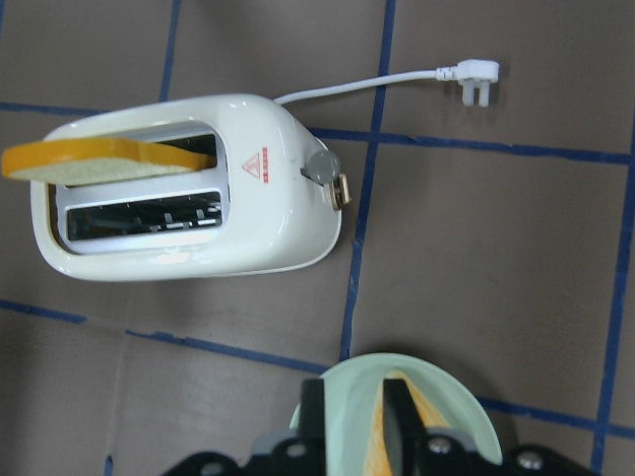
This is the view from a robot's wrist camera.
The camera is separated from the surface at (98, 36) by 56.1 centimeters.
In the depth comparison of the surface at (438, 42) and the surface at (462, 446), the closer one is the surface at (462, 446).
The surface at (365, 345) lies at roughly 46.3 centimeters from the camera.
